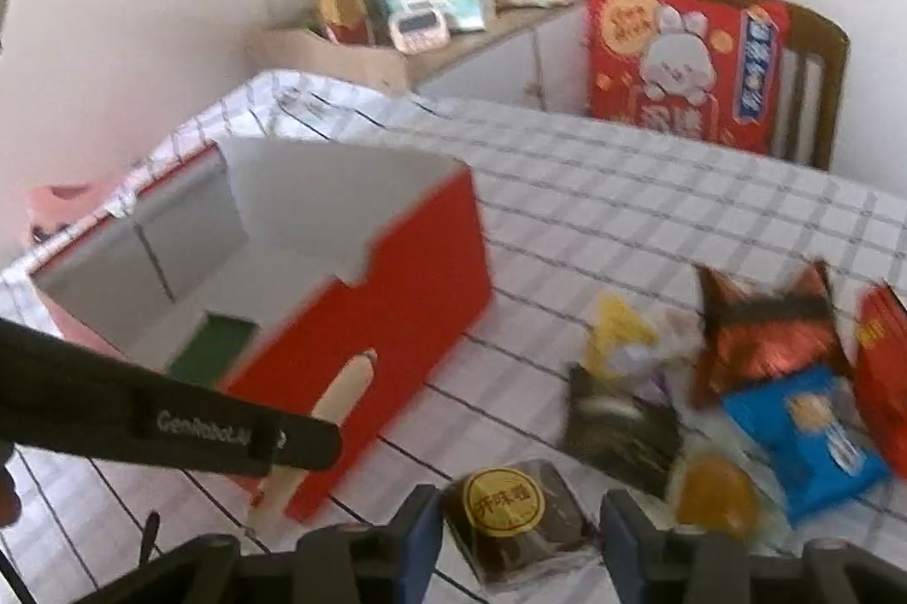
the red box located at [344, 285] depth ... 0.301 m
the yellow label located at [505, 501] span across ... 0.018 m
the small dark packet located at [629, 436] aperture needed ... 0.040 m
